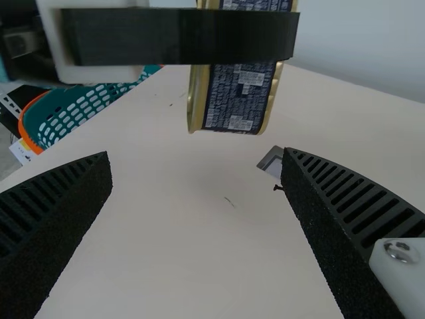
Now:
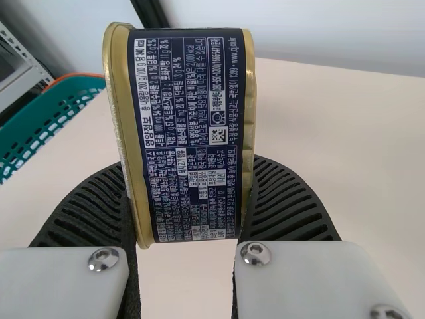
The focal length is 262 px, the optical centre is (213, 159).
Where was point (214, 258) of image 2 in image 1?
[269, 231]
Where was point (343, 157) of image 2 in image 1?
[389, 171]
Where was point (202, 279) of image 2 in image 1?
[257, 246]
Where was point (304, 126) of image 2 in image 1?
[356, 139]
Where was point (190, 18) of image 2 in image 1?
hidden
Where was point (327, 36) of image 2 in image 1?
[386, 65]
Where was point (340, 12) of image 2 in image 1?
[406, 46]
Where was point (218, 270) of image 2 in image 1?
[272, 241]
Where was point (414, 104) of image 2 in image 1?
out of view
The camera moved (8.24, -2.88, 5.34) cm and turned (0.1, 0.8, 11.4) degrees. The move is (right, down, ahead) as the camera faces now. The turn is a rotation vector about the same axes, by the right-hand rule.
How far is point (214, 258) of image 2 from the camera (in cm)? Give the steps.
Same point in image 1: (269, 231)
Lens distortion: small
Corrected for the turn = (269, 231) rotated by (-0.1, -0.8, -11.4) degrees = (278, 219)
Shift in x = 278 - 214 = 64 px
Pixels from centre = 278 - 213 = 65 px
Depth = (focal length * move right - pixels from centre * move ahead) / shift = (262 * 8.24 - 65 * 5.34) / 64 = (2158.88 - 347.1) / 64 = 1811.78 / 64 = 28.3 cm
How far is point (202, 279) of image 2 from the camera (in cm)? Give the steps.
Same point in image 1: (257, 246)
Lens distortion: small
Corrected for the turn = (257, 246) rotated by (-0.1, -0.8, -11.4) degrees = (270, 236)
Shift in x = 270 - 202 = 68 px
Pixels from centre = 270 - 213 = 57 px
Depth = (focal length * move right - pixels from centre * move ahead) / shift = (262 * 8.24 - 57 * 5.34) / 68 = (2158.88 - 304.38) / 68 = 1854.5 / 68 = 27.3 cm
